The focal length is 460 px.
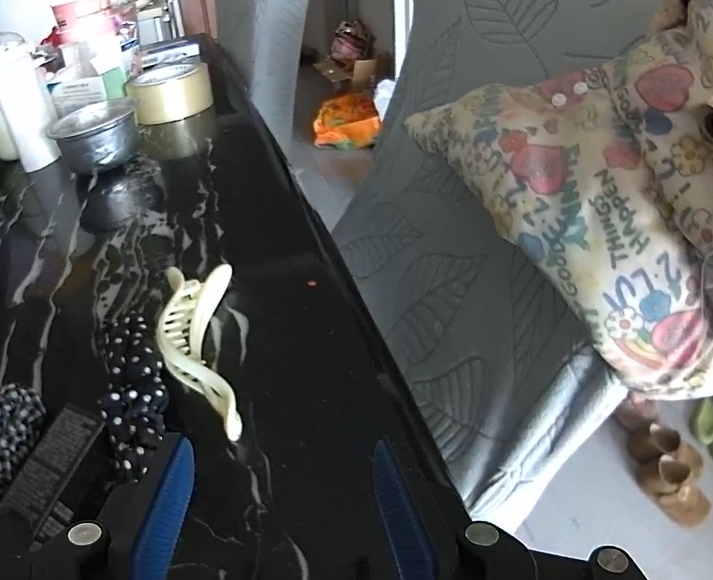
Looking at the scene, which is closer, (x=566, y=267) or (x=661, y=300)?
(x=661, y=300)

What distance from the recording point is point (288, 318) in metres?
0.241

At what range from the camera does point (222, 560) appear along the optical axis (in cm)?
14.5

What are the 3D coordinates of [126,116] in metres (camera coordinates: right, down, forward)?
(-0.198, -0.159, 0.352)

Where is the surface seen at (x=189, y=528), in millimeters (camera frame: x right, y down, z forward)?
(-63, 94, 154)

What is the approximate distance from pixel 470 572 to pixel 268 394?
0.486 feet

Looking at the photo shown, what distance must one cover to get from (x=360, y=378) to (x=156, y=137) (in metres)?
0.370

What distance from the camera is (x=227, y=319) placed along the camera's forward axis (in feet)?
0.784

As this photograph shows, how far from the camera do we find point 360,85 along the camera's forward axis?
213.2 centimetres

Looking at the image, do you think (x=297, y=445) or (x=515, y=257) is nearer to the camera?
(x=297, y=445)

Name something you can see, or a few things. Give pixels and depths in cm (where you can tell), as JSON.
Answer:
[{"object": "dotted scrunchie", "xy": [137, 389], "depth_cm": 17.2}, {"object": "tape roll", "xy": [171, 94], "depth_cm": 45.1}, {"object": "patterned bag", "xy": [696, 202]}, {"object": "grey chair", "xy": [436, 242], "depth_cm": 42.0}, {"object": "clip", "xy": [197, 348], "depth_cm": 20.4}, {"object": "metal bowl", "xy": [96, 135], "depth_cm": 34.1}]

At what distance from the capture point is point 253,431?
7.46 inches

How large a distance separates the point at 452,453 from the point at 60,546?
1.102ft

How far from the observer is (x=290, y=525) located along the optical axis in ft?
0.520

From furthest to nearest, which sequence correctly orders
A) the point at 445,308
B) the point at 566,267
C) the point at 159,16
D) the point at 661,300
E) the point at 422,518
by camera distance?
the point at 159,16 > the point at 445,308 > the point at 566,267 > the point at 661,300 > the point at 422,518

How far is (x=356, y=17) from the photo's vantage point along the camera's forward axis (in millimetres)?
2324

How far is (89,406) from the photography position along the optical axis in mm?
193

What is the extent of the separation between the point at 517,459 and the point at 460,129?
9.23 inches
